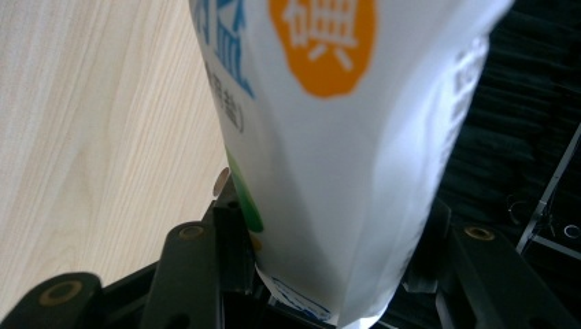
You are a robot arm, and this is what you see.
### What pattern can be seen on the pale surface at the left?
It has a light wood grain with fine streaks running along it.

### Is pixel <84, 248> nearer than 10 cm to the camera or not? Answer in JSON.
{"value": false}

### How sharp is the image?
It is a bit soft and blurry, especially on the printed package close to the camera.

### From this vantage point, how far off is the pouch at <336, 137> in cm? Answer in JSON.
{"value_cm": 5.1}

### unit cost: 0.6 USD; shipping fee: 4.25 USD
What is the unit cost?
0.6 USD

### If I'm looking through this camera, how far away is pixel <96, 52> in cm? Answer in JSON.
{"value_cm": 17.1}

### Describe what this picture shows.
A black gripper holds a white package with blue and orange printing, with a pale wood-grain surface on the left and a dark area on the right.

